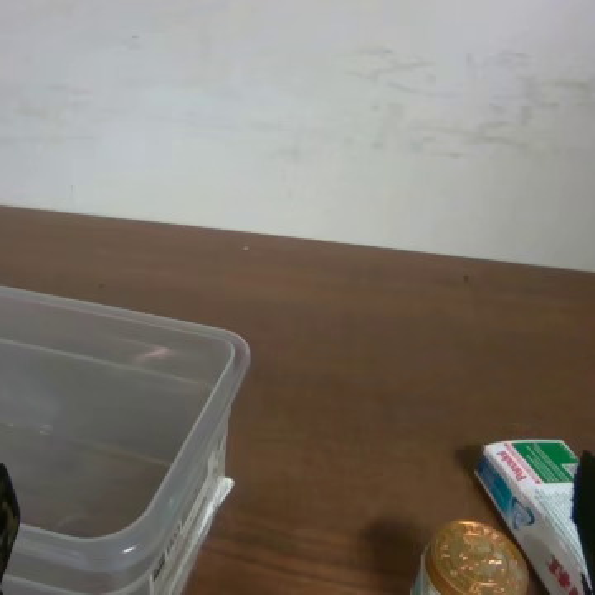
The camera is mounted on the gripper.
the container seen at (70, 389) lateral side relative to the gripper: left
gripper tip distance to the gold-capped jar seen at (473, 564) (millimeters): 168
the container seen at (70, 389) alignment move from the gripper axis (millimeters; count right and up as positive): (-118, -106)
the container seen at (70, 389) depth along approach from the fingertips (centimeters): 18.5
